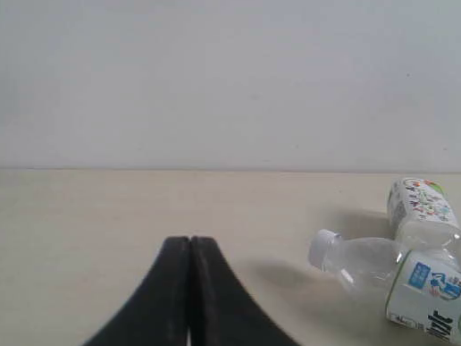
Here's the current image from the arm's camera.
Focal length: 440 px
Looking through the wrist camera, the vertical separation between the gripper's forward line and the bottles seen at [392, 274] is 16.3 cm down.
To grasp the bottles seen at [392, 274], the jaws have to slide right.
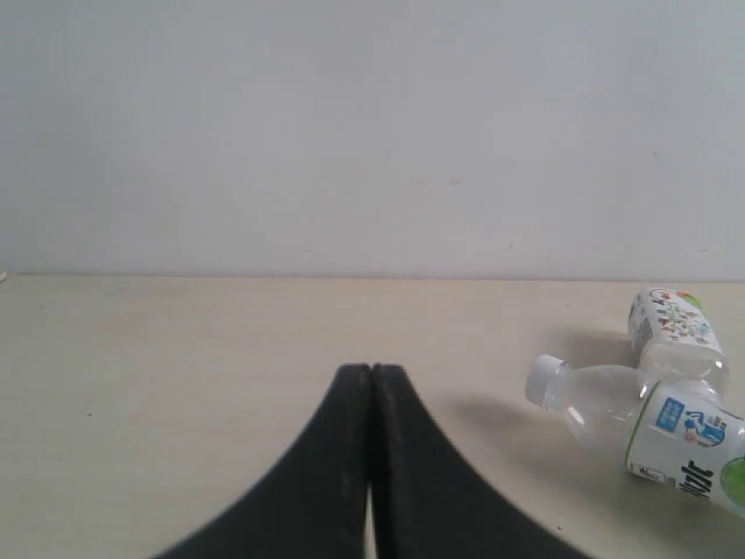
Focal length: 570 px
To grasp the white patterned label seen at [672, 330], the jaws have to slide right.
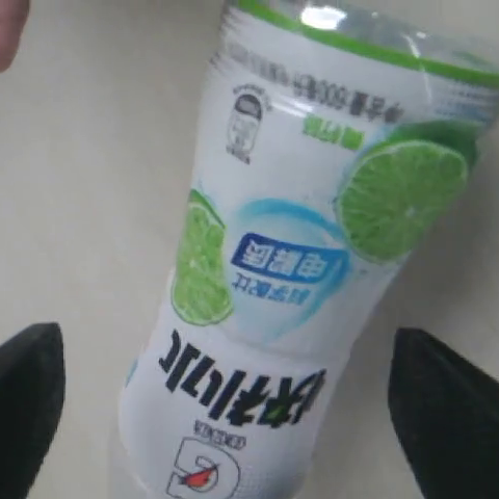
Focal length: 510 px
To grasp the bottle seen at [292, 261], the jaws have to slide right.
